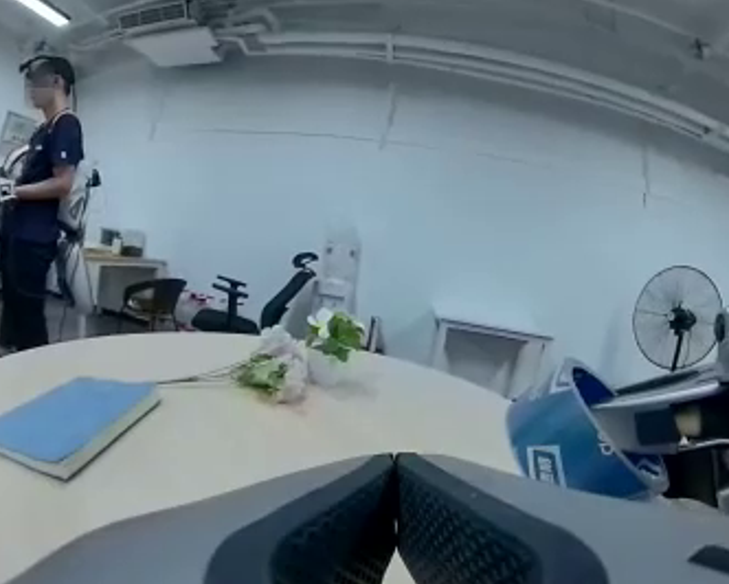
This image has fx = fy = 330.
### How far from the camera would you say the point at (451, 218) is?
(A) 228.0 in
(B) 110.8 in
B

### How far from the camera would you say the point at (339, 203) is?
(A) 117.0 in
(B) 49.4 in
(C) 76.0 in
A

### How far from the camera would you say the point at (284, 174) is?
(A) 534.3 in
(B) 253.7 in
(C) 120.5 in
C

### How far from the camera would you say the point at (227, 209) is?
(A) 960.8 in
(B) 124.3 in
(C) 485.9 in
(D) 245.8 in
B

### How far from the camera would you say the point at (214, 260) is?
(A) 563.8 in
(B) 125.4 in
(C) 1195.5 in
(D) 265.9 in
B

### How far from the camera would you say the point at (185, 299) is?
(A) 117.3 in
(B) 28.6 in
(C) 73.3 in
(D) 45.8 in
A

